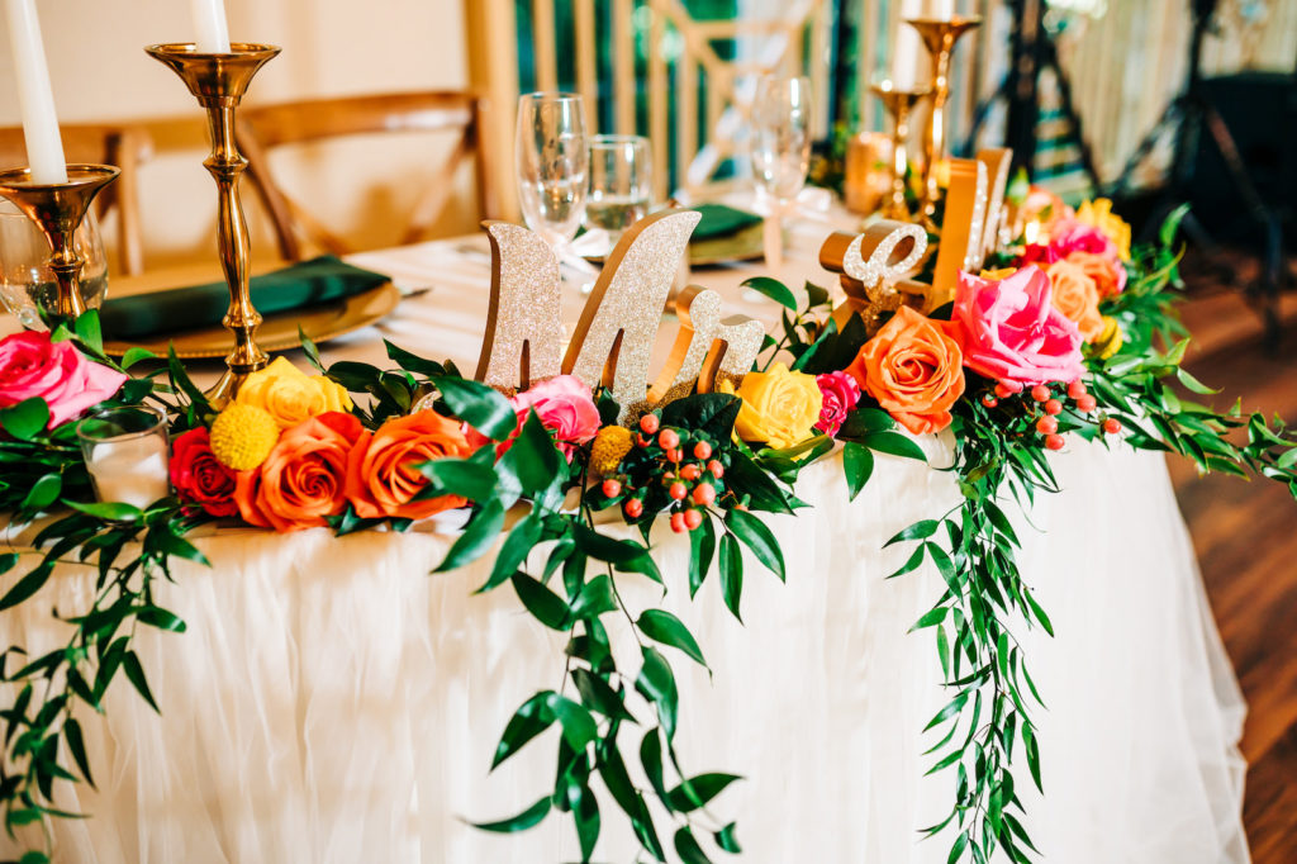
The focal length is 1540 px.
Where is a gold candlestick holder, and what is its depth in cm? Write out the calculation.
Pixel: (227, 170)
Opposite edges: (214, 56), (237, 390)
Apparent size = √((237 − 214)² + (390 − 56)²) = 335 px
True size ≈ 25.4 cm
Depth = focal length × true size / apparent size = 1540 × 25.4 / 335 = 116.8 cm
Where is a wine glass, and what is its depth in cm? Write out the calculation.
Pixel: (551, 165)
Opposite edges: (549, 94), (560, 256)
Apparent size = √((560 − 549)² + (256 − 94)²) = 162 px
True size ≈ 14.9 cm
Depth = focal length × true size / apparent size = 1540 × 14.9 / 162 = 141.6 cm
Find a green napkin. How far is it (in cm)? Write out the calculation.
Pixel: (217, 298)
Opposite edges: (103, 323), (385, 276)
Apparent size = √((385 − 103)² + (323 − 276)²) = 286 px
True size ≈ 26.0 cm
Depth = focal length × true size / apparent size = 1540 × 26.0 / 286 = 140.0 cm
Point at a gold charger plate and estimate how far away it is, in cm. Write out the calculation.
Pixel: (278, 326)
Opposite edges: (109, 355), (399, 300)
Apparent size = √((399 − 109)² + (355 − 300)²) = 295 px
True size ≈ 27.1 cm
Depth = focal length × true size / apparent size = 1540 × 27.1 / 295 = 141.5 cm
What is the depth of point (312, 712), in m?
1.087
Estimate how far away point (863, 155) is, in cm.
188.7
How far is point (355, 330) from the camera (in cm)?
140.7
